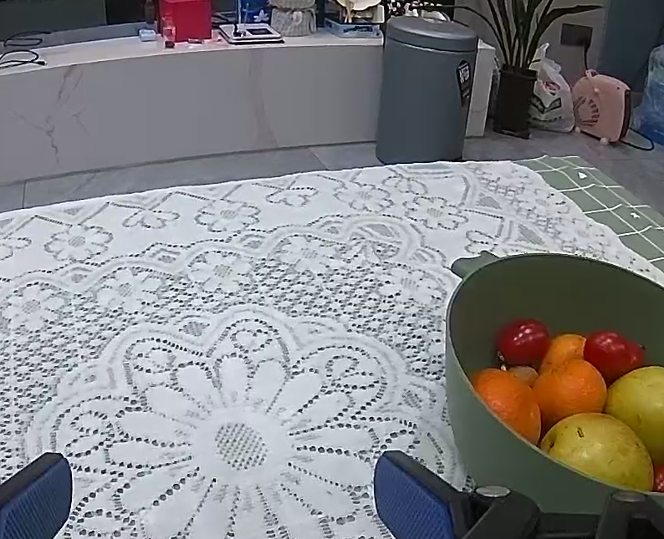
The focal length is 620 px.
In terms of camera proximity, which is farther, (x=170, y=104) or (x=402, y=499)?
(x=170, y=104)

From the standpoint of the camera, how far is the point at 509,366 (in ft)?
1.264

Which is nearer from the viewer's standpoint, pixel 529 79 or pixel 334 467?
pixel 334 467

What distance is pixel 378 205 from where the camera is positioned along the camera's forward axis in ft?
1.974

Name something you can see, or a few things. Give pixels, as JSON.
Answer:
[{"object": "white lace cloth", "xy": [68, 291]}]

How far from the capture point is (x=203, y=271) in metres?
0.483

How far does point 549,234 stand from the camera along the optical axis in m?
0.587

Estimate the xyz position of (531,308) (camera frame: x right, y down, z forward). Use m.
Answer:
(0.131, 0.024, 0.392)

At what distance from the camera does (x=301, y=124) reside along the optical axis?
1.721m

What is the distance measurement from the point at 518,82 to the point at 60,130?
1421 mm

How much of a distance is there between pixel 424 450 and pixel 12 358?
27.4 centimetres

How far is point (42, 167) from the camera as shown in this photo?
1.484m

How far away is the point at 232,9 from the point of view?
1751 millimetres

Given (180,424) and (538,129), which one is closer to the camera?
(180,424)

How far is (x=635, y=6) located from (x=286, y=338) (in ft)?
8.207

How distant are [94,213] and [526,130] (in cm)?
177.3

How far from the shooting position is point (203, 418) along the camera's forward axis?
13.79 inches

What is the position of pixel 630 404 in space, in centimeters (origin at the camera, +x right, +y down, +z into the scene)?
(17.5, 7.2, 32.4)
